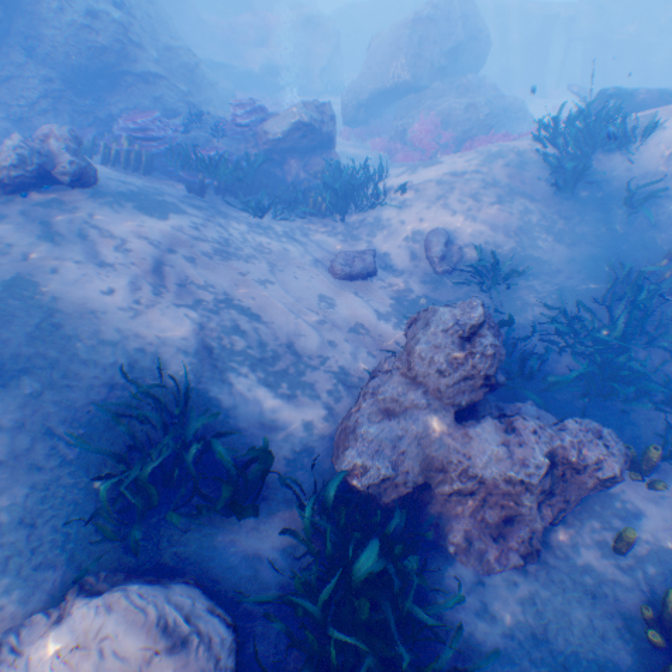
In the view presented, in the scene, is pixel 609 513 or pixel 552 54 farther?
pixel 552 54

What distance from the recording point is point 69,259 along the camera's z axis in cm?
695

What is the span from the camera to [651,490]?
6064 millimetres

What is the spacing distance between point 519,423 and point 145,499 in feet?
13.8

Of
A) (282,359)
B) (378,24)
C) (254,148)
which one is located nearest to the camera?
(282,359)

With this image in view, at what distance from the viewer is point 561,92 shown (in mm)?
31379

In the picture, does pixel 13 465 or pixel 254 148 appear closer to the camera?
pixel 13 465

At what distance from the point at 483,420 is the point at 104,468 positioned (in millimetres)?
4411

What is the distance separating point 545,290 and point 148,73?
13.4 m

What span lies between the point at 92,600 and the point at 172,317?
3.66 meters

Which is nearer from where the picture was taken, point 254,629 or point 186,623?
point 186,623

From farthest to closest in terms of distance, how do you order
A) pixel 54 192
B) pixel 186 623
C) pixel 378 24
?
pixel 378 24
pixel 54 192
pixel 186 623

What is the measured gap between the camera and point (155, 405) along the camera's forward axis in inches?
233

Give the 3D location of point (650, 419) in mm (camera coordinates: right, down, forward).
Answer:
(5046, 1311, 7041)

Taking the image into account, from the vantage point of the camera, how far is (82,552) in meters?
4.92

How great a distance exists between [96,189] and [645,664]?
416 inches

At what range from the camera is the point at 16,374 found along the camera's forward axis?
5765mm

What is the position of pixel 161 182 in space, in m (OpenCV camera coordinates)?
(-4.43, -3.97, 11.53)

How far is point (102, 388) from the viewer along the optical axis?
19.6ft

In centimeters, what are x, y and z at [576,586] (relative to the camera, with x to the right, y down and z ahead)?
(273, 280, 518)

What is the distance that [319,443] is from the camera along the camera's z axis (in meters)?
6.29

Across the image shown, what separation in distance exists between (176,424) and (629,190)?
408 inches

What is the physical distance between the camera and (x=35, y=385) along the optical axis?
18.9 ft
